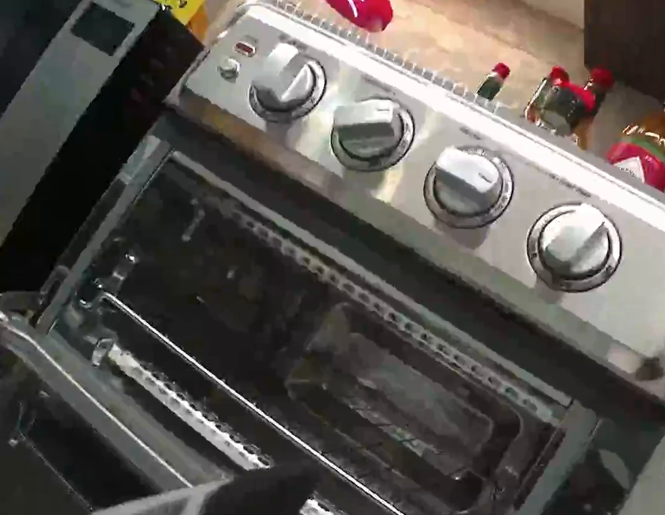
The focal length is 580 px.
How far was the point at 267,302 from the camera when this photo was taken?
398 mm

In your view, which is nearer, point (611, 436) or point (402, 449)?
point (611, 436)

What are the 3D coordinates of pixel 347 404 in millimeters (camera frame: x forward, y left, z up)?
(359, -6, -89)

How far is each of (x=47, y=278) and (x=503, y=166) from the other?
0.35 meters

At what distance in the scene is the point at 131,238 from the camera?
17.06 inches

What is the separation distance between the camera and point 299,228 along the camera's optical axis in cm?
39.2

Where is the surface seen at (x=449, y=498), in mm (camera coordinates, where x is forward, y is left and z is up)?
(317, -62, -138)

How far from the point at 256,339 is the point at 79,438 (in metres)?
0.14

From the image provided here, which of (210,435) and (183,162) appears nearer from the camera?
(210,435)

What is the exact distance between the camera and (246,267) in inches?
16.10

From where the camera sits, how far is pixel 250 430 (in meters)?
0.37

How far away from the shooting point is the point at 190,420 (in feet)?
1.25

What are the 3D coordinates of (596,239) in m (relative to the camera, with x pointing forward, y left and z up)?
(0.290, -0.138, 0.013)

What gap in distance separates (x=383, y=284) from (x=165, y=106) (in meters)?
0.21

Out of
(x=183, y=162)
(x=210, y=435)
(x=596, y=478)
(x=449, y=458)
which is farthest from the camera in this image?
(x=183, y=162)

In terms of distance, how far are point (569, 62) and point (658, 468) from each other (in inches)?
20.85

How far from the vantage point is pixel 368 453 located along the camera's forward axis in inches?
13.59

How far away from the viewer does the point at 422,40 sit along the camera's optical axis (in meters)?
0.82

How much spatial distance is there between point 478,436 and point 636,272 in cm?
13.0

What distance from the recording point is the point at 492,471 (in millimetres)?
309

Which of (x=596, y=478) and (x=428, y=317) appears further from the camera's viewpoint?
(x=428, y=317)

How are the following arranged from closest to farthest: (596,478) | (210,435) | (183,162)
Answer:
(596,478) < (210,435) < (183,162)

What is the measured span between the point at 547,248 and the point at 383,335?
0.12m
